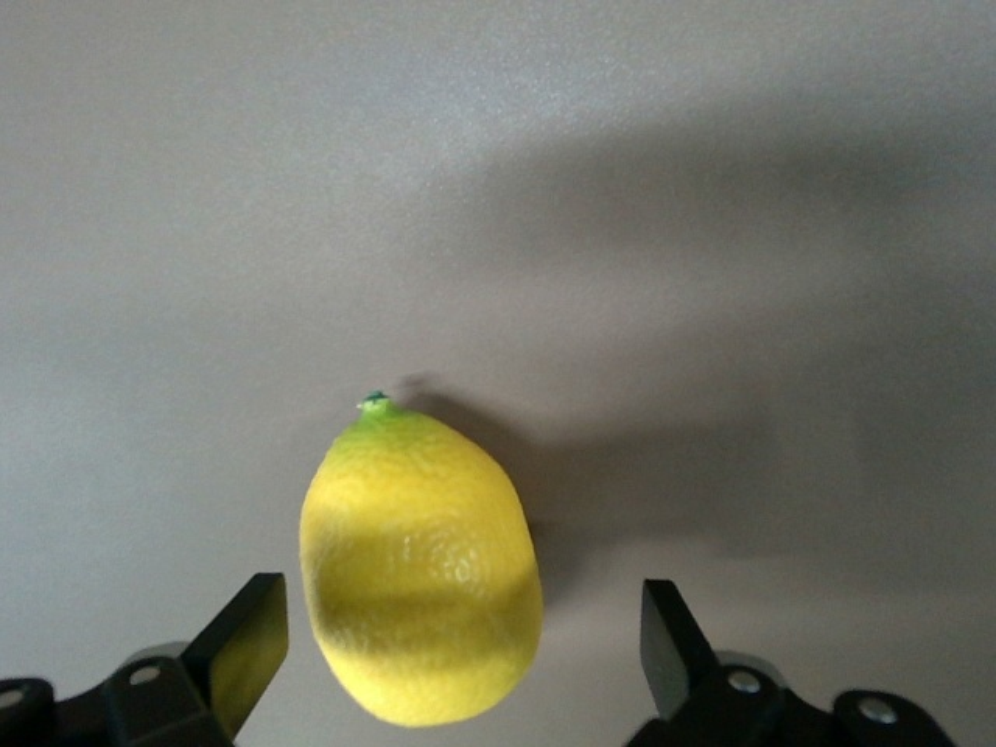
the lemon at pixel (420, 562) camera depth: 139 mm
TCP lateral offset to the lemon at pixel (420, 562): left: 9 mm
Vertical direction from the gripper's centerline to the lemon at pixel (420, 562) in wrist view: up
